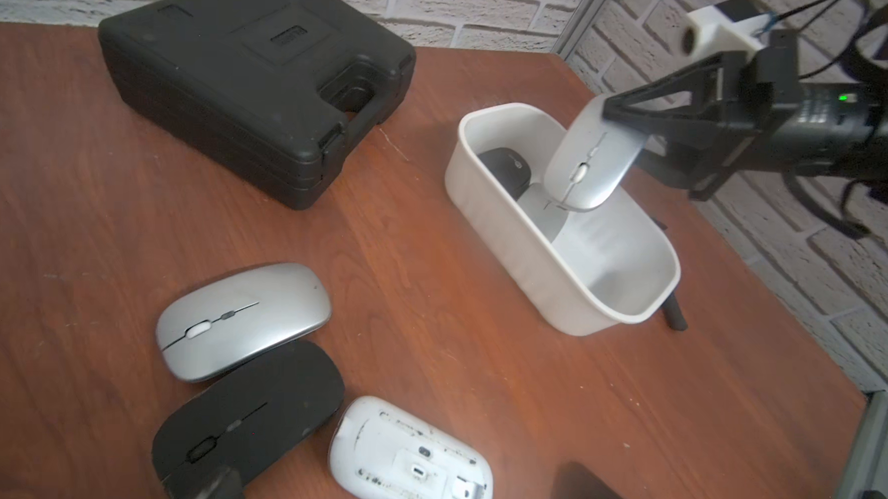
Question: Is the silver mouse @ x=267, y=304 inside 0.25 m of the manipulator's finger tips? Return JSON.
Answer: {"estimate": true}

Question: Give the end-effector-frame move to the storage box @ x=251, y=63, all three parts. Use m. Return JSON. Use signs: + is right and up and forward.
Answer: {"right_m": -0.124, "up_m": 0.115, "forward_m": 0.261}

